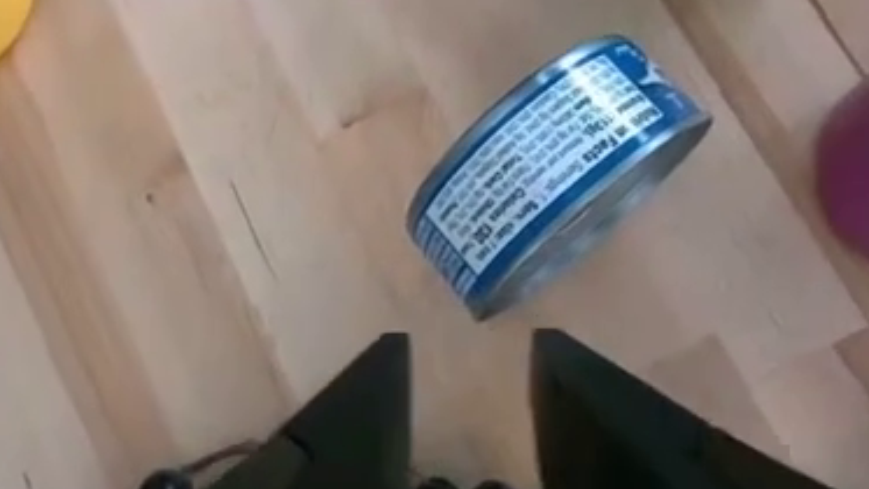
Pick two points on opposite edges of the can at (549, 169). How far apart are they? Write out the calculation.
Real size ≈ 7.7 cm
Opposite edges: (439, 274), (658, 68)
Size in the image = √((658 − 439)² + (274 − 68)²) = 301 px
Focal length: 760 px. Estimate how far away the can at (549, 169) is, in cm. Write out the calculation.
Depth = focal length × real size ÷ size in the image = 760 × 7.7 ÷ 301 = 19.4 cm
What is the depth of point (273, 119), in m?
0.28
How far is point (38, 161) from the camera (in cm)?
28.4
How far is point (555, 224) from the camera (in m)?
0.18
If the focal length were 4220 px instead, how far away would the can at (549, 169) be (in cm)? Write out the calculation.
Depth = focal length × real size ÷ size in the image = 4220 × 7.7 ÷ 301 = 108.0 cm
